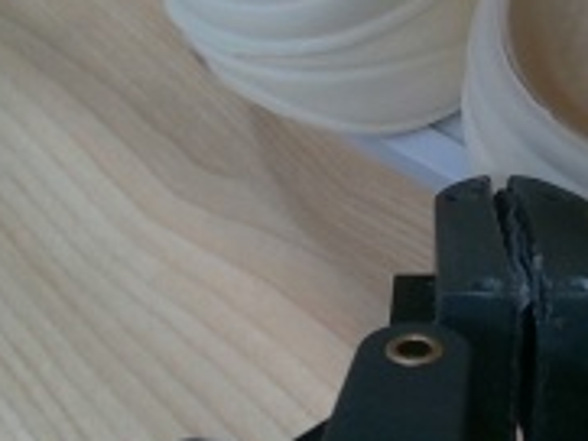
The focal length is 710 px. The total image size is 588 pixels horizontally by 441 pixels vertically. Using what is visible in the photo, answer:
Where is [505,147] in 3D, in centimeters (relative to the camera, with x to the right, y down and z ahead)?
(2.7, -0.9, 8.8)

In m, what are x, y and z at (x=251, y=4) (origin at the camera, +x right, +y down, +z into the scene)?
(-0.007, -0.040, 0.134)

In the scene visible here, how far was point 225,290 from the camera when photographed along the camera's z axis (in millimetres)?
178

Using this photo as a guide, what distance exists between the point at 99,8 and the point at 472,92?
17.4 centimetres

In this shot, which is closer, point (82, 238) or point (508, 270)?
point (508, 270)

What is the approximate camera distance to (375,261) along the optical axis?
0.17m

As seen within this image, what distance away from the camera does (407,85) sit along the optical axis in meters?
0.15

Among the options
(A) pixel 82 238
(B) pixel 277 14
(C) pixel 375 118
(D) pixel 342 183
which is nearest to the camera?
(B) pixel 277 14

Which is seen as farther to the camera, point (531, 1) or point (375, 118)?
point (375, 118)

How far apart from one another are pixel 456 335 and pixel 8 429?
0.471ft

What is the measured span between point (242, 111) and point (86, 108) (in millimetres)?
52

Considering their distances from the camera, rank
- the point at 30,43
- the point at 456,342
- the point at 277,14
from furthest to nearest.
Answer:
the point at 30,43, the point at 277,14, the point at 456,342

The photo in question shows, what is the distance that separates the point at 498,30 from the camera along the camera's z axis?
0.339ft

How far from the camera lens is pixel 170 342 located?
178 millimetres

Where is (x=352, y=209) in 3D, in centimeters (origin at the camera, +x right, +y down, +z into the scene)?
(1.5, -0.3, 17.5)

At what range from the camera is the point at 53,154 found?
222 millimetres

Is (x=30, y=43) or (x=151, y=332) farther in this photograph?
(x=30, y=43)

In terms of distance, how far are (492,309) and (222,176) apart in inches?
5.03

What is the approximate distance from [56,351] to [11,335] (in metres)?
0.01

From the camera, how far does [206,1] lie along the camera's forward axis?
0.465ft

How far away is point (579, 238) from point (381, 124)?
0.08 meters

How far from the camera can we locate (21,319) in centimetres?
19.8

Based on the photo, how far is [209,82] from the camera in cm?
21.3
